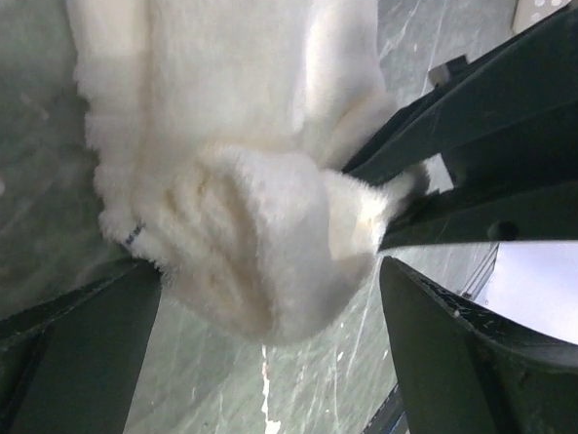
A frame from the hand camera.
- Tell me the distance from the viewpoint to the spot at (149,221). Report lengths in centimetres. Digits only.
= 12.5
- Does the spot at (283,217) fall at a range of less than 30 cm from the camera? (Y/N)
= Y.
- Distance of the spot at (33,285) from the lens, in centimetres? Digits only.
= 12.0
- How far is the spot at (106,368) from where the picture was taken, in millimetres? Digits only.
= 107
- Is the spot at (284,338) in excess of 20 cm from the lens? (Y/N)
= N.
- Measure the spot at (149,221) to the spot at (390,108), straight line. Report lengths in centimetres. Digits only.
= 10.8
